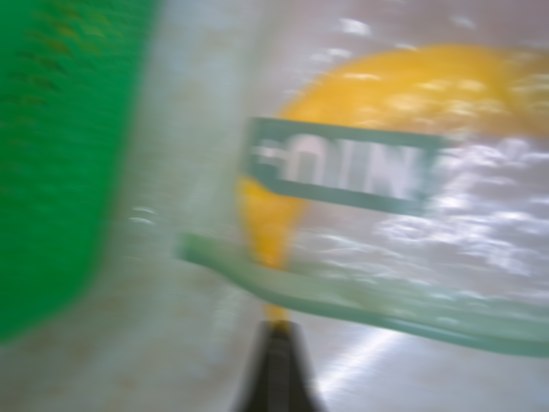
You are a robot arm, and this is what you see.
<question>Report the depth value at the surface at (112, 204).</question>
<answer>That's 5.7 inches.</answer>
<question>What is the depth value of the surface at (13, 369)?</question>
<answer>The surface at (13, 369) sits about 5.2 inches away.</answer>
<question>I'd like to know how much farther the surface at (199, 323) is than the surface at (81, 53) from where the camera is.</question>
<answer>The gap is 1.1 inches.</answer>
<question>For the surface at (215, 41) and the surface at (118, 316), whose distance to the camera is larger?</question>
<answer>I think the surface at (215, 41).</answer>
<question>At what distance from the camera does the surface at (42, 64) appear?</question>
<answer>About 3.5 inches.</answer>
